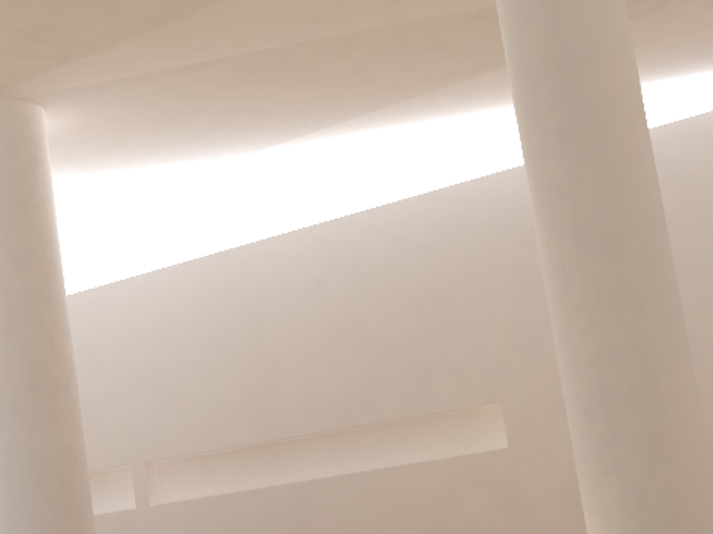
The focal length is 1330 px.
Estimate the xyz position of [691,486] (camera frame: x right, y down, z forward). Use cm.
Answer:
(104, 68, 405)

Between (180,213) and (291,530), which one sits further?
(180,213)

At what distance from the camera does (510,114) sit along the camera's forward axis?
753 cm

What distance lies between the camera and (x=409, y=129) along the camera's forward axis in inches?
296

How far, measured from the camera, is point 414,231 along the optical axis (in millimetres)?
7642

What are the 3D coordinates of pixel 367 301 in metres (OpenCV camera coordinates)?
(0.07, 0.20, 7.63)

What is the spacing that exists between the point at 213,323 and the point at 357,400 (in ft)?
3.19

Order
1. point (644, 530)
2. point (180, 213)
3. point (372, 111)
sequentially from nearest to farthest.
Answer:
1. point (644, 530)
2. point (372, 111)
3. point (180, 213)

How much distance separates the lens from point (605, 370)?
4125 mm

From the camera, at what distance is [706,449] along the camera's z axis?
13.7 ft

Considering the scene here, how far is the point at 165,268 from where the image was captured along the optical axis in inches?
312

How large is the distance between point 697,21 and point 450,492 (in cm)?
286

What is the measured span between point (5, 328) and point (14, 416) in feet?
1.31

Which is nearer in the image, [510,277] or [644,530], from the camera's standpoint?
[644,530]

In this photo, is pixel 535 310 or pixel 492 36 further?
pixel 535 310

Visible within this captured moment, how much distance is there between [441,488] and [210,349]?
5.19 feet

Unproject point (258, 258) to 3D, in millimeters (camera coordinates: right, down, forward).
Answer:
(-571, -50, 7811)

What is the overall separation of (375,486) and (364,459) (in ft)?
0.95

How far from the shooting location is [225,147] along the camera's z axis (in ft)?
24.1

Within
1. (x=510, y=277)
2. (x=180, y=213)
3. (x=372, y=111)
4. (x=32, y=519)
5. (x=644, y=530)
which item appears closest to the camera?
(x=644, y=530)

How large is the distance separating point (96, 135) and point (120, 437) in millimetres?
1910

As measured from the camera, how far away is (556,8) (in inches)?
171

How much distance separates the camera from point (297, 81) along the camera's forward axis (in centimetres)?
646
